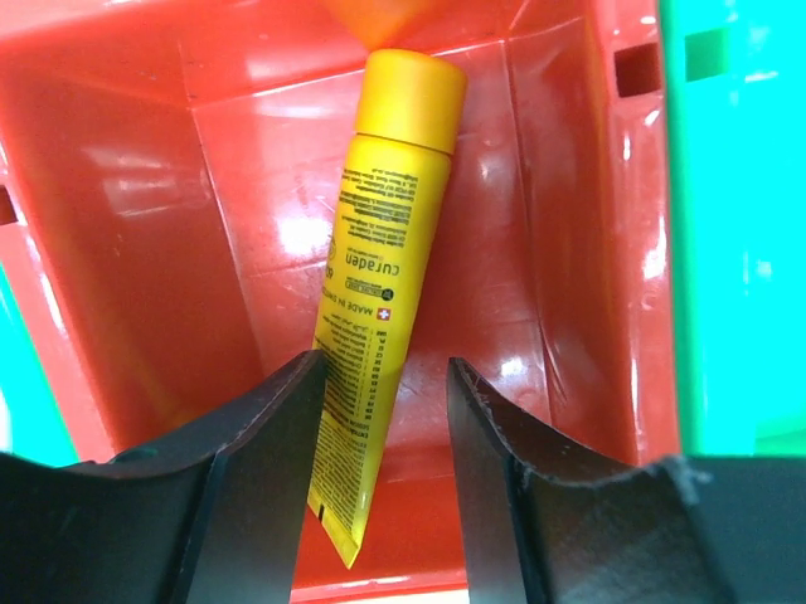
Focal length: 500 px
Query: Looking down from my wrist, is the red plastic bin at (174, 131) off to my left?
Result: yes
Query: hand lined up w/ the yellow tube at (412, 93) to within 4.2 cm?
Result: no
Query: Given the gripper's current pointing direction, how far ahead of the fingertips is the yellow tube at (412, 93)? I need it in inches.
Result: 1.6 in.
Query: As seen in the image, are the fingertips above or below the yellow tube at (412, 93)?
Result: Below.
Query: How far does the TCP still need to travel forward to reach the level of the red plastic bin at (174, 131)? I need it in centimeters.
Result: About 5.3 cm.
